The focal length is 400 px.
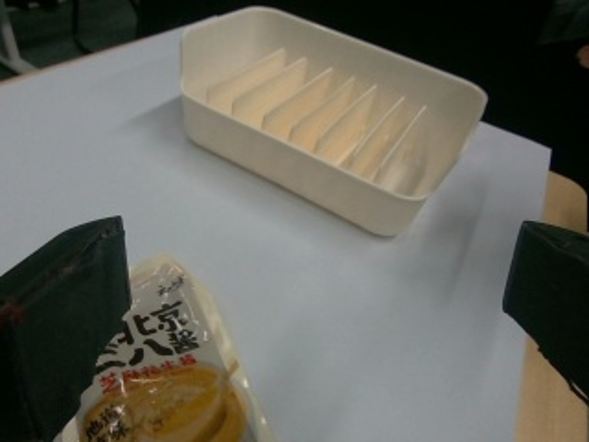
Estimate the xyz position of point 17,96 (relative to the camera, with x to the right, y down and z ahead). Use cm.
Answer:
(-26.1, -11.7, 36.4)

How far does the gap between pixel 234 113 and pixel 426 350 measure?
22.1 cm

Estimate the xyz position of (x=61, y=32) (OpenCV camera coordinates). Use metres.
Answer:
(-1.065, -0.863, 1.775)

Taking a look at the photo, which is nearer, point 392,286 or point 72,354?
point 72,354

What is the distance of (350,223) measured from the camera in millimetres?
328

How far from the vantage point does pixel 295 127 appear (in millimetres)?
301

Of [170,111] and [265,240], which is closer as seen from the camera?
[265,240]

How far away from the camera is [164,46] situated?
500mm

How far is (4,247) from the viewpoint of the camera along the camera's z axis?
0.247m

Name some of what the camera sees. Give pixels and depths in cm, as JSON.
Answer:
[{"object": "packet", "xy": [168, 378], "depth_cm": 19.3}, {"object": "tray", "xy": [304, 175], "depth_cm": 31.1}]

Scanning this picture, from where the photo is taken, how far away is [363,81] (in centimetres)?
37.7

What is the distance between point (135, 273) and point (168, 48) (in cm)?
35.8

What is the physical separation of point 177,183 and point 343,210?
0.135m

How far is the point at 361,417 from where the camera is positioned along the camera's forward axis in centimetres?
21.7

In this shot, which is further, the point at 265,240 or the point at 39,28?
the point at 39,28

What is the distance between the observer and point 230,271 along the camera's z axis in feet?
0.886

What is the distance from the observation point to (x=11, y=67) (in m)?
1.435

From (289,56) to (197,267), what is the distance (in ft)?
0.794
